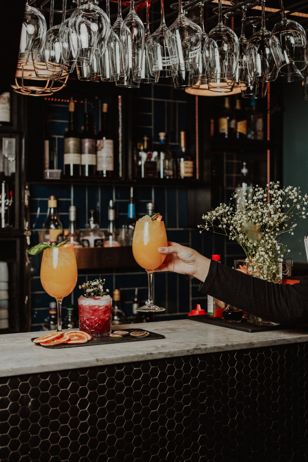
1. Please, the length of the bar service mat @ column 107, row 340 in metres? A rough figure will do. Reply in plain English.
Around 0.3 m long.
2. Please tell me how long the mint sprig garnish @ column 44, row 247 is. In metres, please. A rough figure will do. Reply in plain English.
I'd put the mint sprig garnish @ column 44, row 247 at 0.1 m.
